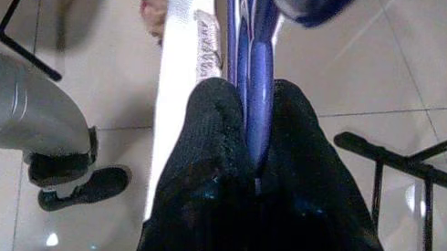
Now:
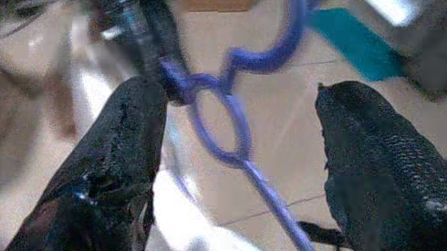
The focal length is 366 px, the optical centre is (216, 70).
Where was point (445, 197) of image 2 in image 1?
on the gripper
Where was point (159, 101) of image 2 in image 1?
on the gripper
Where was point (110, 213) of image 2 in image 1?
on the gripper
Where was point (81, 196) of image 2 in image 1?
on the gripper
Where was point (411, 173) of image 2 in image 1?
on the gripper
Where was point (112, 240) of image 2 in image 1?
on the gripper
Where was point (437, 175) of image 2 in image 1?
on the gripper
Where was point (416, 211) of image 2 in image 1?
on the gripper
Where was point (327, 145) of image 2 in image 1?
on the gripper
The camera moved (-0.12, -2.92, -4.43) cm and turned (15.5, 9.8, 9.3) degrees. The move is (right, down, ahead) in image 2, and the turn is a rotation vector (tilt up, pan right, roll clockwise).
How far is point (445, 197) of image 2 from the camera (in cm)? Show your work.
In image 1: it moves with the camera, so can't triangulate
Depth by eye ≈ 5.7 cm
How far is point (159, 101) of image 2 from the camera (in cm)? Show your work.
In image 1: it moves with the camera, so can't triangulate
Depth by eye ≈ 9.1 cm
